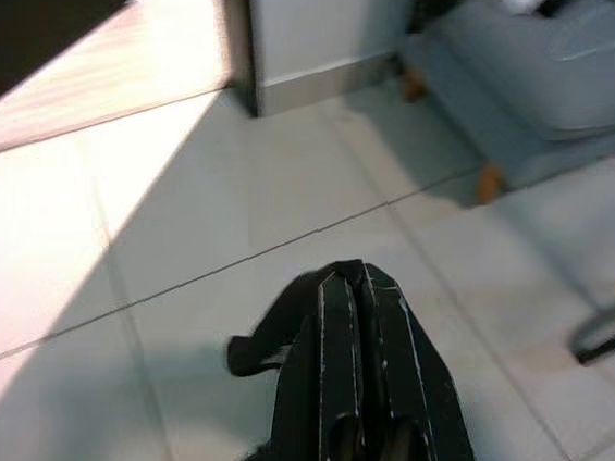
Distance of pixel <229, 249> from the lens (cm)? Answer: 90 cm.
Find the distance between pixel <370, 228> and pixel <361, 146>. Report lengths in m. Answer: 0.23 m.
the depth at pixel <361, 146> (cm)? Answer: 106 cm.
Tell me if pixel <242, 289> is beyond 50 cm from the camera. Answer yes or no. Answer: Yes.
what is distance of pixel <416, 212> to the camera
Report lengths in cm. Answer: 96 cm.
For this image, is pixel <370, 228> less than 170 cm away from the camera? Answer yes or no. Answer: Yes.
